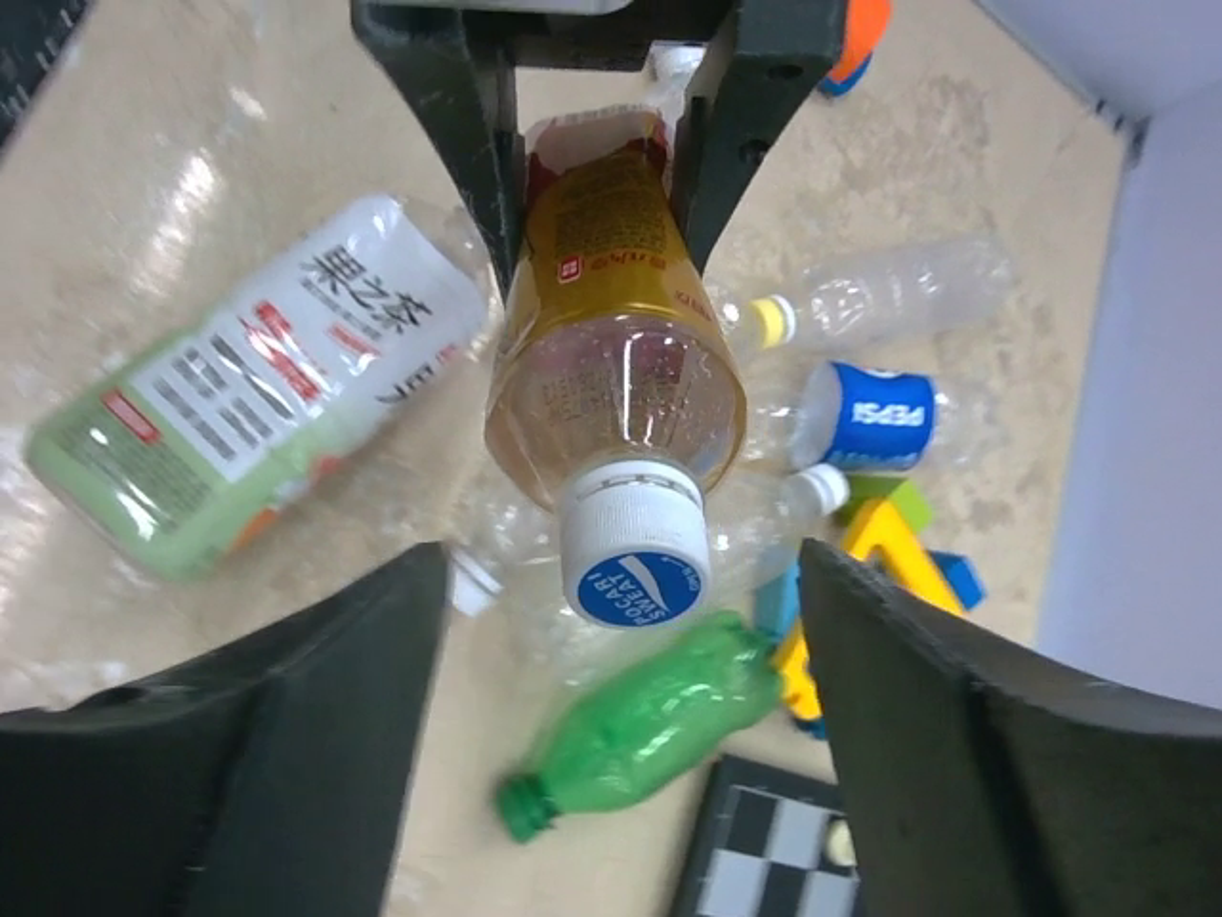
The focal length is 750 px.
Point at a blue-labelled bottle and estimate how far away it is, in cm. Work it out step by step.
Location: (850, 419)
Edges: (870, 471), (872, 369)
Apparent size = √((872 - 870)² + (471 - 369)²) = 102 px
True size ≈ 6.5 cm
Depth = focal length × true size / apparent size = 750 × 6.5 / 102 = 47.8 cm
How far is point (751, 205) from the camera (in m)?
0.491
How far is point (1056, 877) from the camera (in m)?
0.064
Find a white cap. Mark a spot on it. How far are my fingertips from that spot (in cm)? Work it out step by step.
Where the fingertips would meet: pixel (619, 560), depth ≈ 14.9 cm
White cap: pixel (634, 535), depth ≈ 14.2 cm
Ahead = object depth - fingertip depth = 14.2 - 14.9 = -0.7 cm
Right of the fingertips ≈ 0.3 cm
Down from the fingertips ≈ -0.6 cm
Straight-line distance = √(ahead² + right² + down²) = √((-0.7)² + 0.3² + (-0.6)²) = 1.0 cm
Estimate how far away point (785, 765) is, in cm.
46.8
